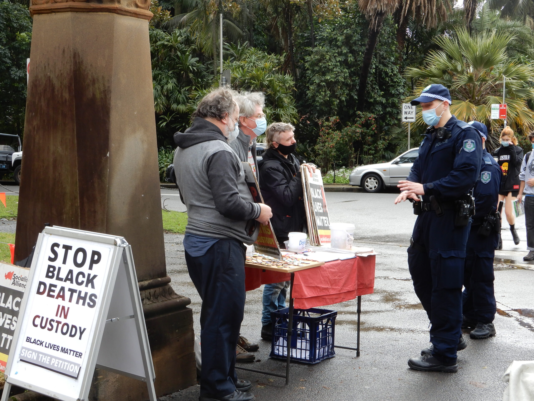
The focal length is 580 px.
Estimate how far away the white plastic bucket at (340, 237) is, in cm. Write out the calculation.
Endpoints: (342, 222), (342, 249)
True size ≈ 21.8 cm
Size in the image = 249 - 222 = 27 px
Distance from the camera = focal length * true size / size in the image = 580 * 21.8 / 27 = 468.3 cm
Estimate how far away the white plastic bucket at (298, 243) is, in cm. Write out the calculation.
Endpoints: (297, 232), (297, 252)
True size ≈ 15.6 cm
Size in the image = 252 - 232 = 20 px
Distance from the camera = focal length * true size / size in the image = 580 * 15.6 / 20 = 452.4 cm
